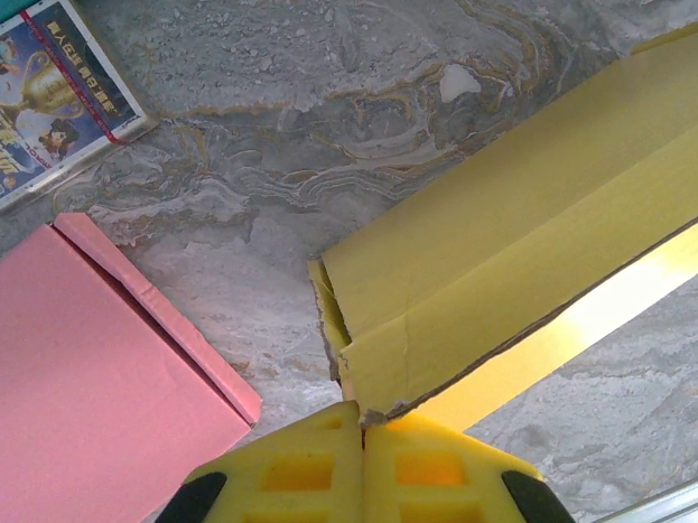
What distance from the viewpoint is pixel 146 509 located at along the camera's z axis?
215 millimetres

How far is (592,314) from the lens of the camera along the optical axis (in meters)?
0.101

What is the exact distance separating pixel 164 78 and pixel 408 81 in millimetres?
119

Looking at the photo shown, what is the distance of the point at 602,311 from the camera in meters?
0.103

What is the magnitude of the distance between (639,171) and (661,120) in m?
0.035

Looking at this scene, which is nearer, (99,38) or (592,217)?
(592,217)

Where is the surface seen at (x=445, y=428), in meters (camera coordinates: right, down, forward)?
(0.017, 0.029, 0.076)

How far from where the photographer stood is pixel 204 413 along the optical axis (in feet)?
0.682

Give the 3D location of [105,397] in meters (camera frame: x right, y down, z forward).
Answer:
(-0.111, 0.062, 0.201)

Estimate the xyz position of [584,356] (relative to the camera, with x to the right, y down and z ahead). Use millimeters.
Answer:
(143, 58, 263)

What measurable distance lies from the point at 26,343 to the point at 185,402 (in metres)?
0.073

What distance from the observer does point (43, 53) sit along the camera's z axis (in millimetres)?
184

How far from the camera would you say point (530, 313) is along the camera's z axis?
9.6cm

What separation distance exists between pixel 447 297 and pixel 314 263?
121 millimetres

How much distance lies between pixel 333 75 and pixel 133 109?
0.093 metres

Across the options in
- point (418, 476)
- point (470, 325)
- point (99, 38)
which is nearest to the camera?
point (418, 476)

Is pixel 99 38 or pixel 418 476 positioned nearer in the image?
pixel 418 476

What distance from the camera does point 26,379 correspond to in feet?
0.640

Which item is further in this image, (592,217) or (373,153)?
(373,153)

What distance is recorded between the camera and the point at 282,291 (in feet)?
0.766

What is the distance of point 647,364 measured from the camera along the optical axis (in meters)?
0.269

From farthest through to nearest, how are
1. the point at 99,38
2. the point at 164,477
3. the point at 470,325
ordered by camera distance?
1. the point at 164,477
2. the point at 99,38
3. the point at 470,325

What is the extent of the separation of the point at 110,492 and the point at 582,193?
240 mm
